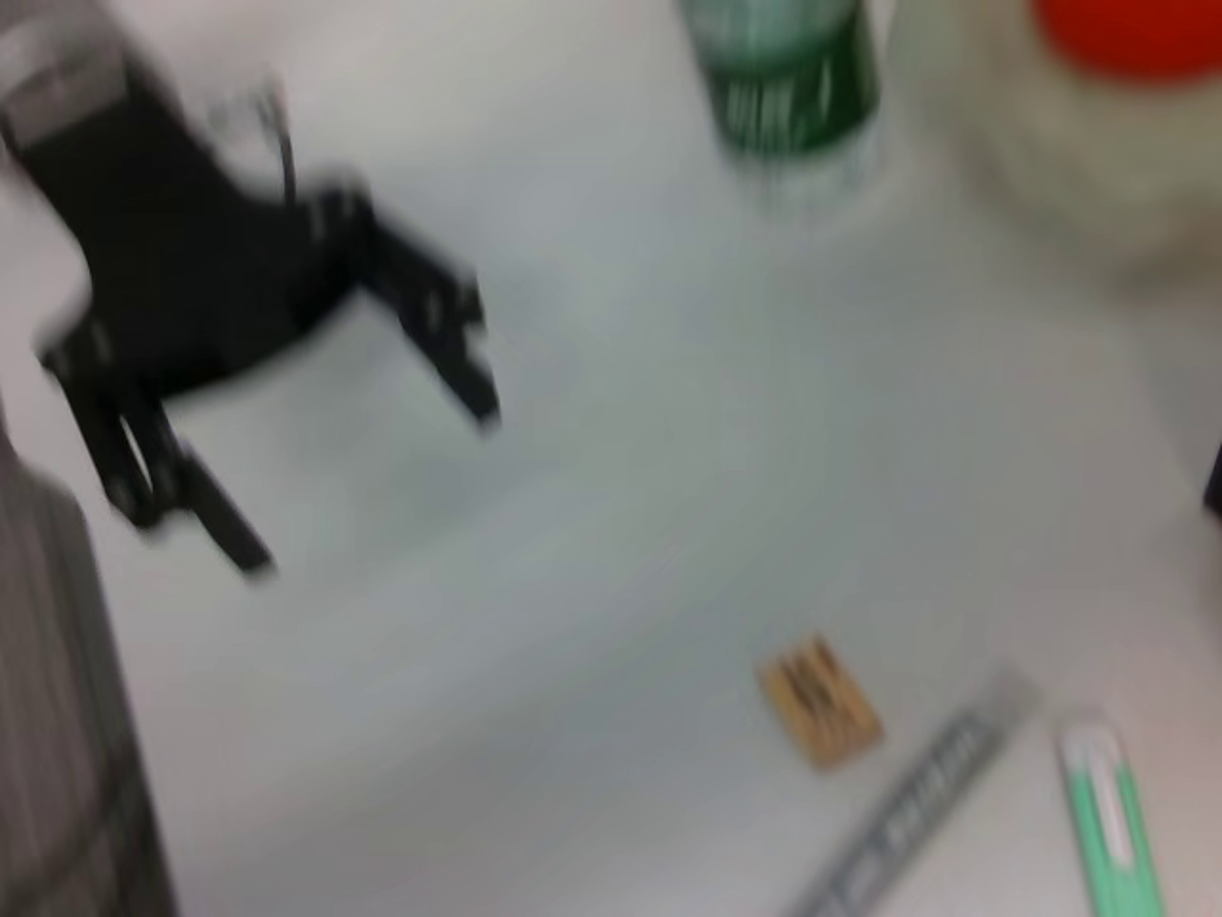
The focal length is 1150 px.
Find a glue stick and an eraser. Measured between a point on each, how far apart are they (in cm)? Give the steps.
Glue stick: pixel (917, 812), depth ≈ 30.4 cm
Eraser: pixel (821, 703), depth ≈ 32.4 cm
Difference in the image plane ≈ 3.2 cm
Depth difference = 32.4 - 30.4 = 2.0 cm
Distance = √(difference in the image plane² + depth difference²) = √(3.2² + 2.0²) = 3.8 cm
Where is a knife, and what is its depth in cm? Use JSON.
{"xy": [1114, 831], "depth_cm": 28.9}
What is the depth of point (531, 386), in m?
0.423
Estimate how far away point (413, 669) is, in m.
0.377
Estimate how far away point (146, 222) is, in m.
0.321
